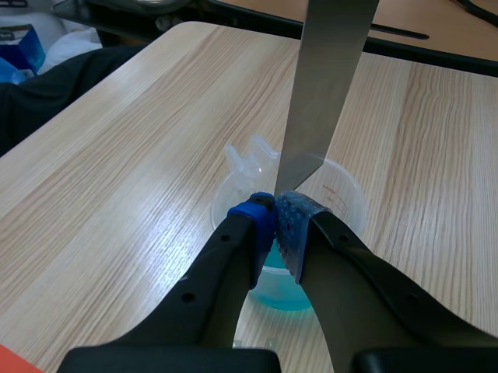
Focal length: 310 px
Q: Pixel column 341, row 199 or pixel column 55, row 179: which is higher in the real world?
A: It's pixel column 341, row 199.
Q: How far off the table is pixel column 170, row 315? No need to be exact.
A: Its height is 17cm.
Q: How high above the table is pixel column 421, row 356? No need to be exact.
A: It's 19cm up.
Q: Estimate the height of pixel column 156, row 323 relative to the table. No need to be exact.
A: Its height is 18cm.
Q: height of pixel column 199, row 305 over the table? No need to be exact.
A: Its height is 17cm.
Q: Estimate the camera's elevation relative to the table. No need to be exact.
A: The camera is at 24cm.
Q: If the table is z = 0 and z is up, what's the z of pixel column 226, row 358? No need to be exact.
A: Its height is 19cm.
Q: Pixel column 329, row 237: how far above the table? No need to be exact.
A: Its height is 16cm.
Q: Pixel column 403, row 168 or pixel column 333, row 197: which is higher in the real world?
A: It's pixel column 333, row 197.
